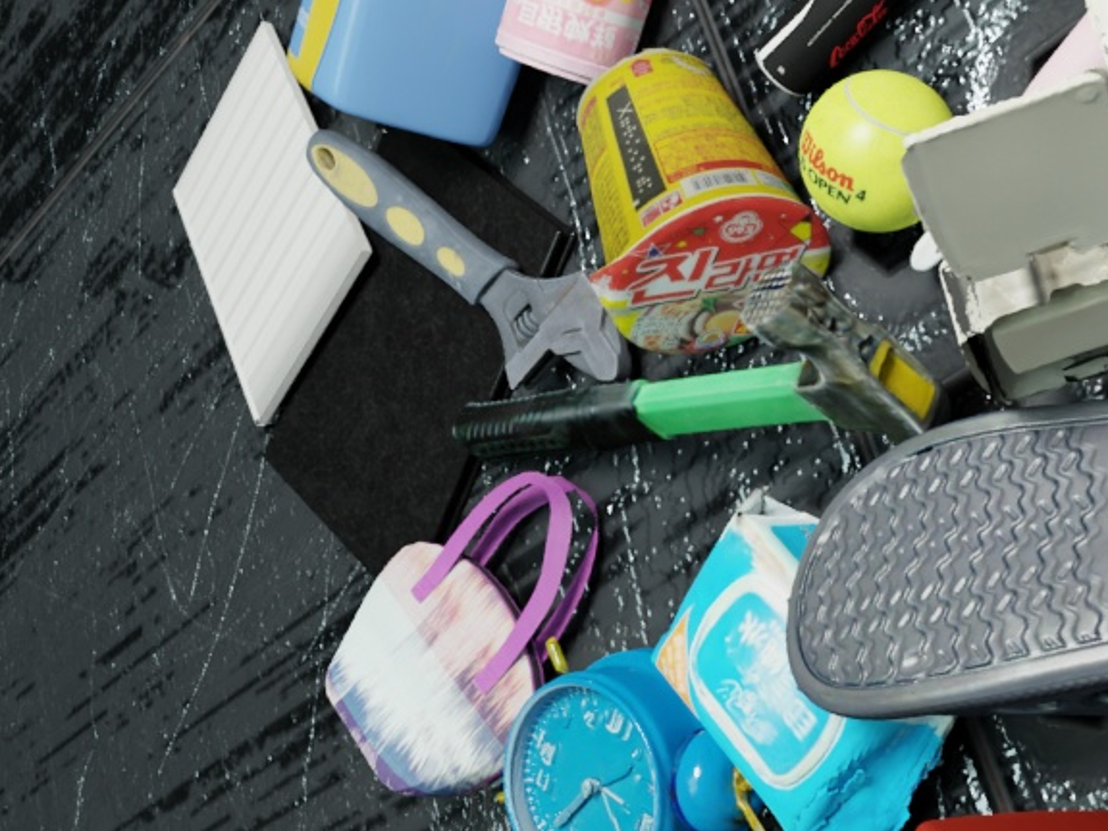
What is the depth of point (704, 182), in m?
0.739
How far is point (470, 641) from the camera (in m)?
0.861
